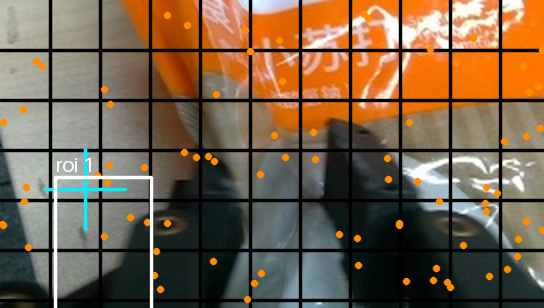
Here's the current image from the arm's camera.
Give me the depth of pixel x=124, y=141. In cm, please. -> Depth: 12.1 centimeters.
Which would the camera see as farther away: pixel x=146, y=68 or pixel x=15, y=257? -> Pixel x=15, y=257 is further.
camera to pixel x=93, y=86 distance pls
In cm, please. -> Around 12.3 centimeters.
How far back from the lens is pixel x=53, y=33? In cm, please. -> That's 12.6 centimeters.
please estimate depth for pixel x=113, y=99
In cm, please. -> 12.4 centimeters or so.
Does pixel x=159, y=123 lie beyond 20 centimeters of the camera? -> No
